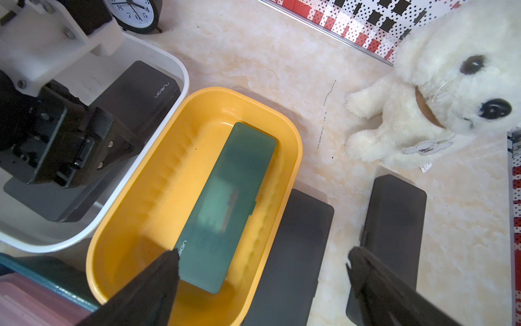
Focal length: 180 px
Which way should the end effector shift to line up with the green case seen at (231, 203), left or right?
Left, that's it.
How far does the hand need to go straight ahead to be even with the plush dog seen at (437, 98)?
13 cm more.
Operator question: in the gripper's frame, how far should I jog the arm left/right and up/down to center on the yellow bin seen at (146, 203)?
Go 15 cm left and 6 cm down.
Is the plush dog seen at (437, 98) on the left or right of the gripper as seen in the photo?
Easy: right.
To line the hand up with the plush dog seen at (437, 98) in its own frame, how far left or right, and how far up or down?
Move the gripper 18 cm right and 6 cm up.
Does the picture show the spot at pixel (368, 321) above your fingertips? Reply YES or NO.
NO.
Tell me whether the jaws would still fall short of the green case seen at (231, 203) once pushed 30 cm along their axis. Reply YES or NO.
NO
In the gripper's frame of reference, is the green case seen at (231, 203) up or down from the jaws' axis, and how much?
It's 7 cm down.
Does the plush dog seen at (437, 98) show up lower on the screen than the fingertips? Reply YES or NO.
NO.
